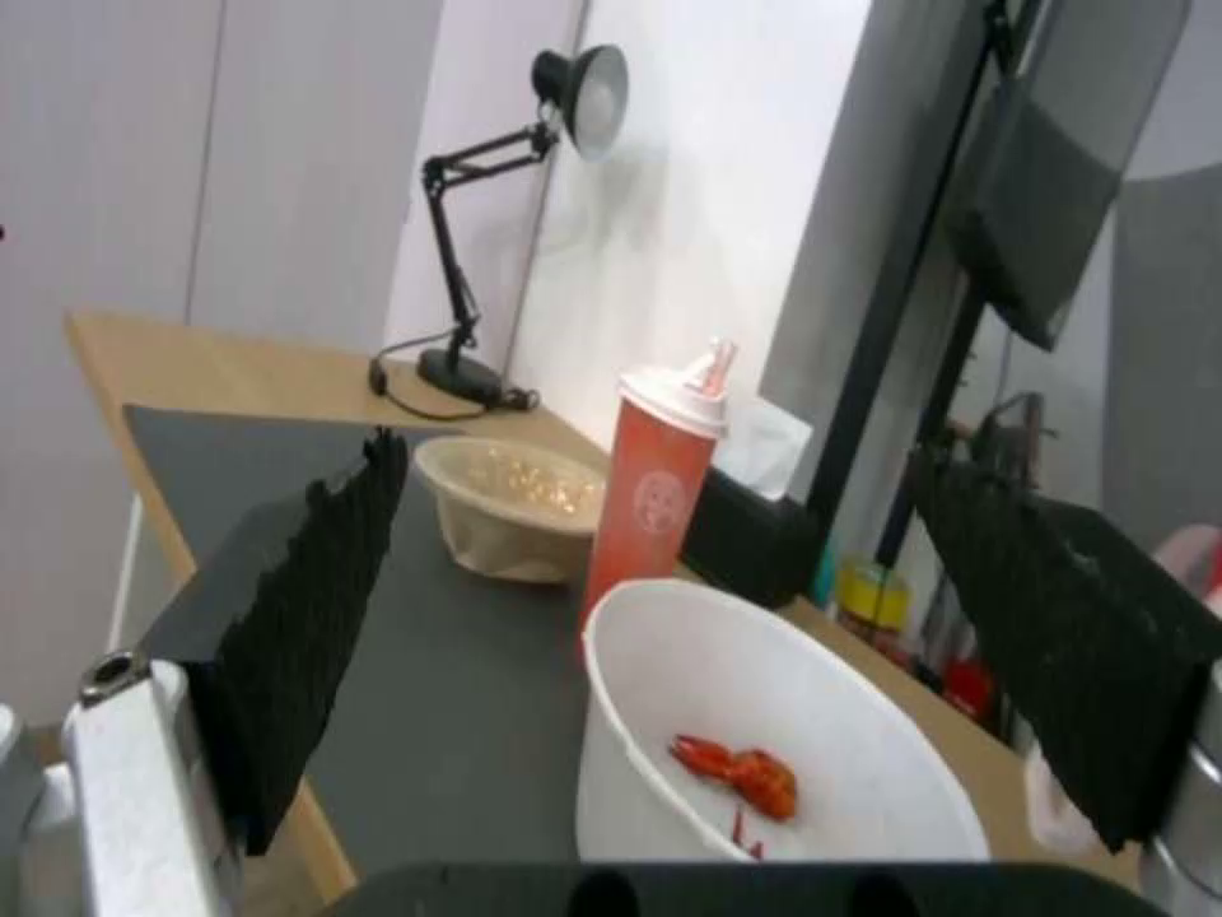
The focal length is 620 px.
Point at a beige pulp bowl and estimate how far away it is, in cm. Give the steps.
Pixel: (528, 533)
Endpoints: (492, 576), (514, 442)
Size in pixels = sqrt((514 - 492)^2 + (576 - 442)^2) = 136 px
True size ≈ 12.7 cm
Distance = focal length * true size / size in pixels = 620 * 12.7 / 136 = 57.9 cm
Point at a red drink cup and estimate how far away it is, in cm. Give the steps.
Pixel: (668, 428)
Endpoints: (605, 496), (691, 511)
Size in pixels = sqrt((691 - 605)^2 + (511 - 496)^2) = 87 px
True size ≈ 6.6 cm
Distance = focal length * true size / size in pixels = 620 * 6.6 / 87 = 47.0 cm
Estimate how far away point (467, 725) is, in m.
0.410
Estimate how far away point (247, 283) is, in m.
1.217
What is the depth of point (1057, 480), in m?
2.241
